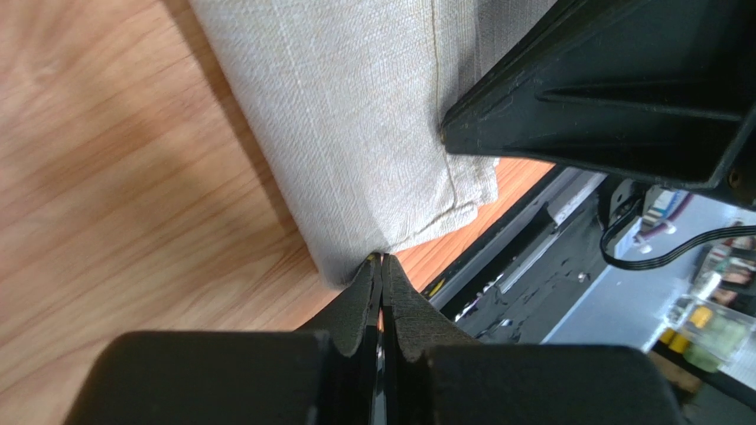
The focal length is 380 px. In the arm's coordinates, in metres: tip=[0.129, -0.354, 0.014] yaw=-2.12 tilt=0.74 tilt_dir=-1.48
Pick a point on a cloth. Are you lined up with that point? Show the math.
Cloth: pixel (350, 71)
Where the gripper would land, going straight down: (370, 256)
Gap right in the picture ≈ -0.011 m
Gap up in the picture ≈ 0.072 m
Picture right, in the arm's axes = (cos(yaw), sin(yaw)) = (cos(-2.12), sin(-2.12)) = (-0.522, -0.853)
Picture up, in the arm's axes = (-sin(yaw), cos(yaw)) = (0.853, -0.522)
Move = gap right × picture right + gap up × picture up = -0.011 × (-0.522, -0.853) + 0.072 × (0.853, -0.522) = (0.067, -0.028) m
Target = tip + move = (0.129, -0.354) + (0.067, -0.028) = (0.196, -0.382) m
Distance to move = √(0.067² + (-0.028)²) = 0.073 m
Lined up (within 0.02 m)? 0.073 ≥ 0.02, so no
